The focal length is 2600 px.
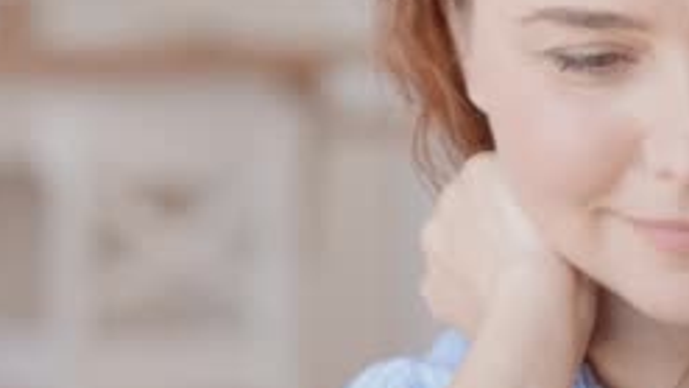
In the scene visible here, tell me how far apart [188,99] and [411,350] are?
1.63m

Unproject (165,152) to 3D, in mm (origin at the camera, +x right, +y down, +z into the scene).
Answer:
(-255, -60, 3762)

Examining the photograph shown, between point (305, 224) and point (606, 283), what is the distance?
2.82 meters

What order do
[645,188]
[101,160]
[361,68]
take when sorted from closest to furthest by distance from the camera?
[645,188] < [101,160] < [361,68]

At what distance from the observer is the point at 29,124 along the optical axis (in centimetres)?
407

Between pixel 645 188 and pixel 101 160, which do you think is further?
pixel 101 160

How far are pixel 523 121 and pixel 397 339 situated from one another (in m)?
4.26

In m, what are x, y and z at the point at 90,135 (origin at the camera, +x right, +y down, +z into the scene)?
(-0.36, -0.08, 3.73)

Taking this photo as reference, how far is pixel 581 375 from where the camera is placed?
4.31ft

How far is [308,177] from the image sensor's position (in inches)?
159

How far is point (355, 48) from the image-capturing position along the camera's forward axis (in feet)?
16.8

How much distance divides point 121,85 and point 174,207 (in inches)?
31.6

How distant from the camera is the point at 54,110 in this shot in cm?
380

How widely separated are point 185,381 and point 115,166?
0.33m

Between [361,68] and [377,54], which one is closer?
[377,54]

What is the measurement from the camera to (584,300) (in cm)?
124

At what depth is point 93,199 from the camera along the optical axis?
3756mm

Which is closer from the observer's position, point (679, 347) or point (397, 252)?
point (679, 347)

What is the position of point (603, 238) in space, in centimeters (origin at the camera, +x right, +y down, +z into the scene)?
(12, 2, 119)

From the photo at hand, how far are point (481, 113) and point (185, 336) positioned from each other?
2.56 m

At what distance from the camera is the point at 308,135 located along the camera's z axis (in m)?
4.09

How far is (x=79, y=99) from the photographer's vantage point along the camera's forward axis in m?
3.91

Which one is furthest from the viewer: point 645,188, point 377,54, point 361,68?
point 361,68
